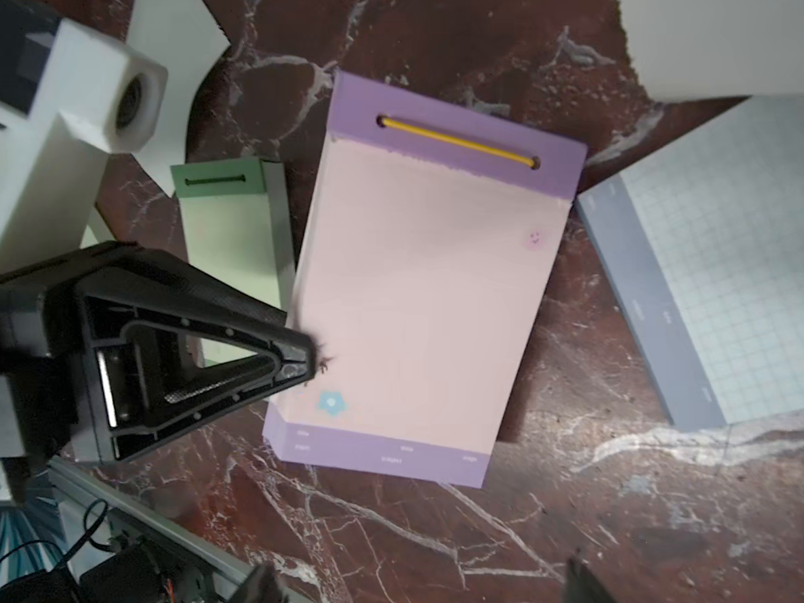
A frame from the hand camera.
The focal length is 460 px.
Who is nearer to the camera, the pale pink paper page or the small torn white scrap @ x=177, y=34? -> The pale pink paper page
What width must the gripper clear to close on the pale pink paper page? No need to be exact. -> 0.10 meters
